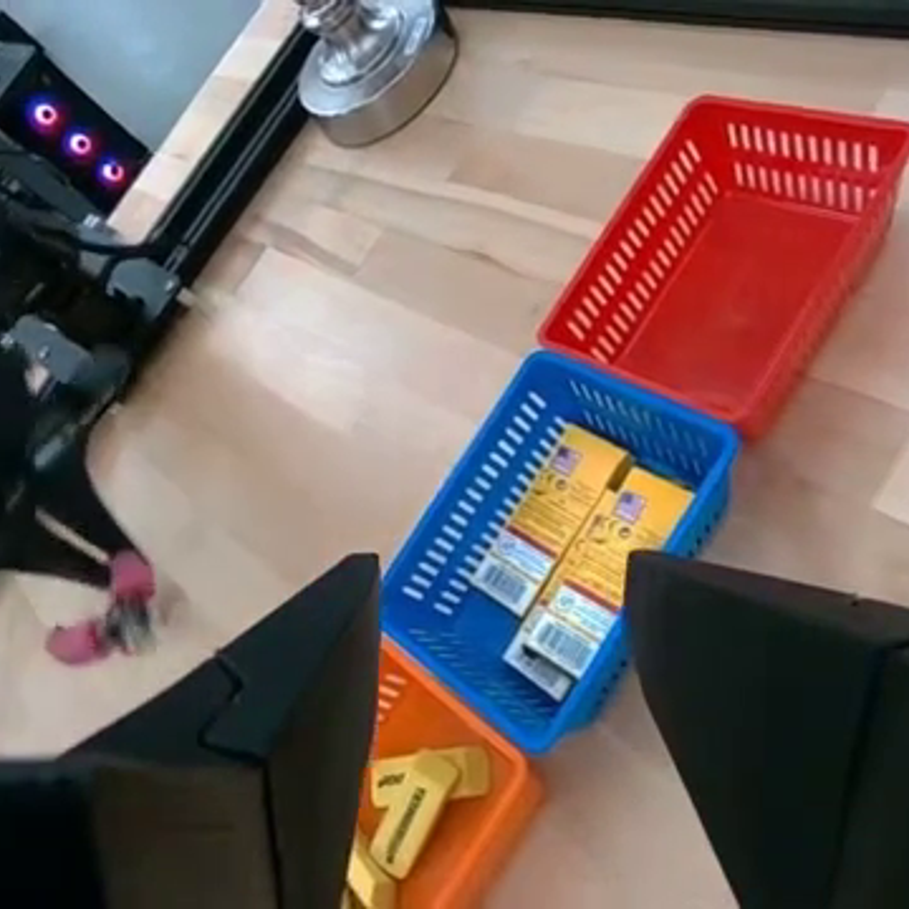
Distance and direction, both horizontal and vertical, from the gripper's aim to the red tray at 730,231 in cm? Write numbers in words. Right: fifteen centimetres / up: one centimetre
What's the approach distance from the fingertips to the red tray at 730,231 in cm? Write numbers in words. Thirty-five centimetres
